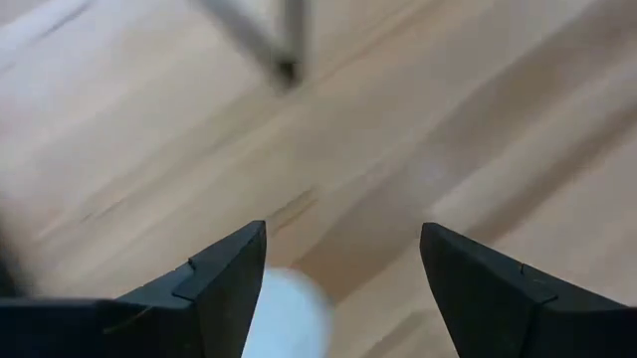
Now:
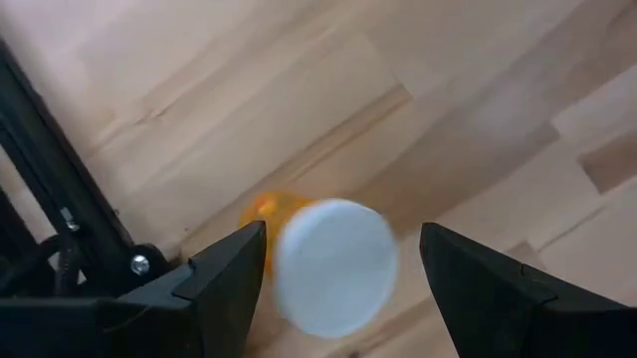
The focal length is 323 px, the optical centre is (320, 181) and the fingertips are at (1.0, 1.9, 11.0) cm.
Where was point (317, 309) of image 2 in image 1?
out of view
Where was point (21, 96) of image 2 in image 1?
out of view
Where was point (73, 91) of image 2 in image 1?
[21, 195]
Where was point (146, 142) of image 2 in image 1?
[87, 238]
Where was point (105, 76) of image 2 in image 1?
[53, 179]
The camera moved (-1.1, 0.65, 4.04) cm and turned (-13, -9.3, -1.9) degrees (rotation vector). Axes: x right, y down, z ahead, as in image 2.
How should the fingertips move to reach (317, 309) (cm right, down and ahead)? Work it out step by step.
Match in image 1: out of view, so can't triangulate
Estimated depth ~ 10.5 cm
Right of the camera = (x - centre x) * depth / focal length = (317 - 320) * 10.5 / 323 = -0.1 cm
Down from the camera = (y - centre y) * depth / focal length = (309 - 181) * 10.5 / 323 = 4.2 cm
From the fingertips = (right, down, depth) - fingertips = (-0.1, 4.2, 10.5) - (1.0, 1.9, 11.0) = (-1.1, 2.3, -0.5) cm
Would closing now pinch that exact spot? no
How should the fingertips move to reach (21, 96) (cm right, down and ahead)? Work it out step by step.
Match in image 1: out of view, so can't triangulate
Estimated depth ~ 19.9 cm
Right of the camera ~ -18.7 cm
Down from the camera ~ -5.3 cm
From the fingertips = (right, down, depth) - fingertips = (-18.7, -5.3, 19.9) - (1.0, 1.9, 11.0) = (-19.7, -7.2, 8.9) cm
Would closing now pinch that exact spot? no
